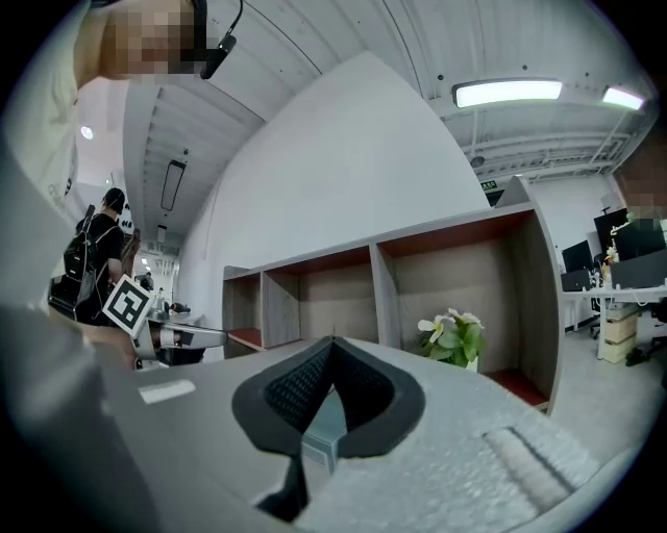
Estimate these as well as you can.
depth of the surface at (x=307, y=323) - 46 cm
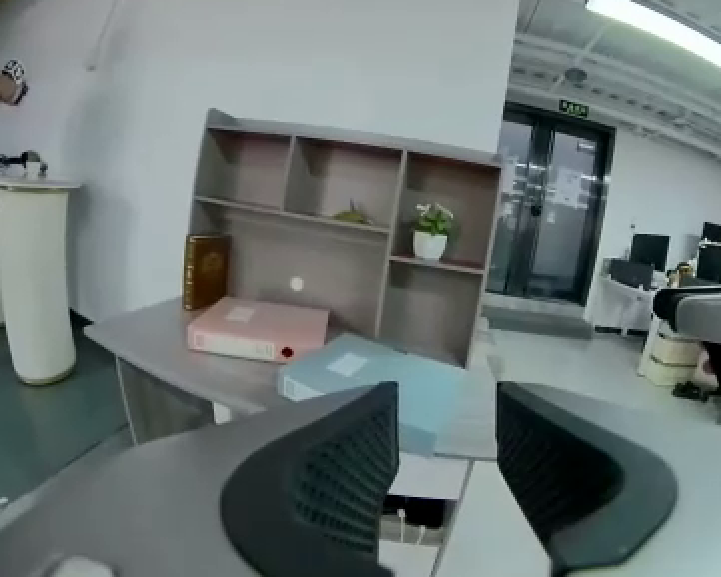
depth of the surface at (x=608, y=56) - 153 cm
